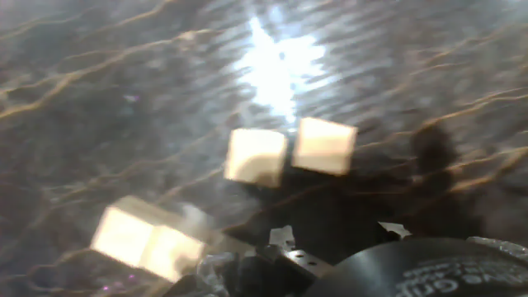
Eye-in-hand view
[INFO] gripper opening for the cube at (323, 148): 35 mm
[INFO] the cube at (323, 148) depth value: 236 mm
